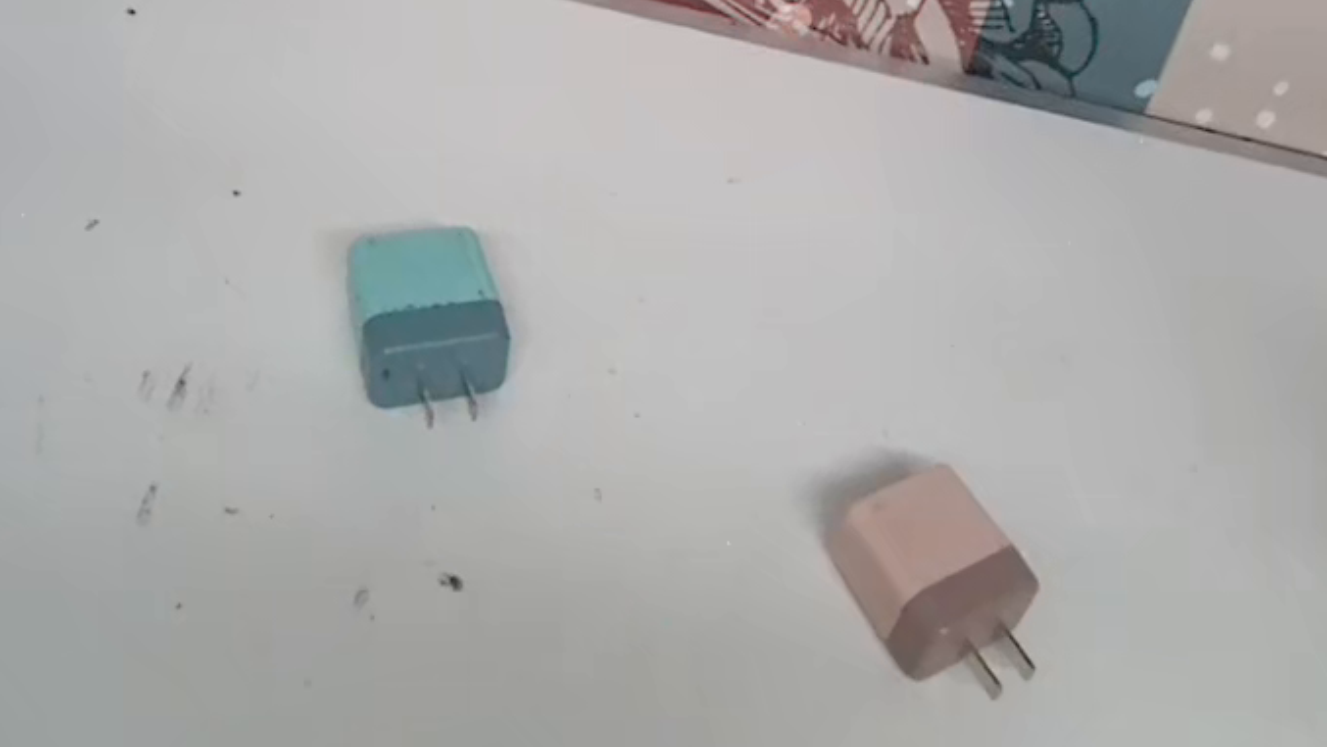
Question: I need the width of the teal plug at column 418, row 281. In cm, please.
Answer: About 4.2cm

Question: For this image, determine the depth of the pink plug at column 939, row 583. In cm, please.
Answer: About 36.6cm

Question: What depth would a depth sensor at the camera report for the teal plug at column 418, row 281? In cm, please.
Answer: About 39.5cm

